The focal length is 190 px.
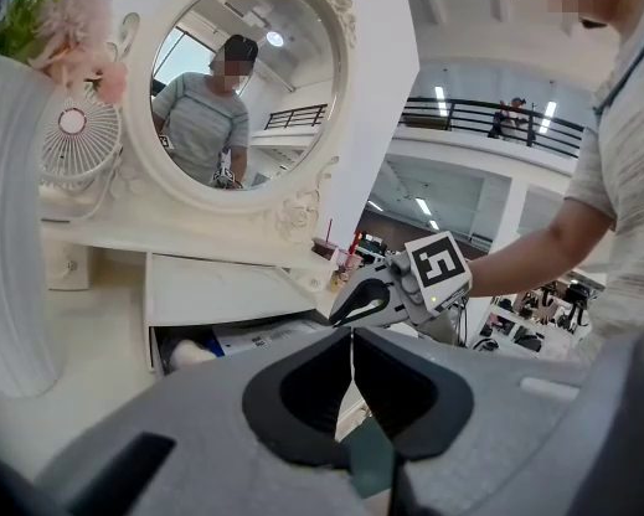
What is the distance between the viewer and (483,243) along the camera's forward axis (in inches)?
149.34

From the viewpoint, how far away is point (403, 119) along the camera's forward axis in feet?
8.614

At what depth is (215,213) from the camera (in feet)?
1.259

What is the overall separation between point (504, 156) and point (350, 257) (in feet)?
8.863

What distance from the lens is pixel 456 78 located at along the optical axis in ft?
7.031

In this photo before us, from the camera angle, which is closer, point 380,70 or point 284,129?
point 284,129

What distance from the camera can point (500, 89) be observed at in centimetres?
169.9

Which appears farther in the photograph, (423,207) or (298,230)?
(423,207)

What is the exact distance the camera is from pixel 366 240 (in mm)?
5675

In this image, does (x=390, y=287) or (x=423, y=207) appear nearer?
(x=390, y=287)

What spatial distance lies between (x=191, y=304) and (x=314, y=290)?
372 mm

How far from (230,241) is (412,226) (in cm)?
511.5

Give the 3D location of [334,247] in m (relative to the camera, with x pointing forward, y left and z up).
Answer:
(0.666, -0.043, 0.037)

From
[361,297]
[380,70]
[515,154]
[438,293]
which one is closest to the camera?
[438,293]

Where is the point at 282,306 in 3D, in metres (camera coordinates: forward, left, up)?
(0.287, 0.061, -0.075)

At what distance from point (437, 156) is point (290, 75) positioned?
2.627m

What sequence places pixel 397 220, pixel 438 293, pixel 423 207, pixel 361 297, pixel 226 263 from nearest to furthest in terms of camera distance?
pixel 438 293 < pixel 361 297 < pixel 226 263 < pixel 423 207 < pixel 397 220

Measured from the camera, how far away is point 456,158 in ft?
6.342

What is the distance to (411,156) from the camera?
2359 millimetres

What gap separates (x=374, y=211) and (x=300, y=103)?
495.2cm

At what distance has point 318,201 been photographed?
577 millimetres

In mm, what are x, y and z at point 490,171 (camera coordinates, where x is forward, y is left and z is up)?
(1635, -2114, 1063)

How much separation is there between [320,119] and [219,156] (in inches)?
12.58
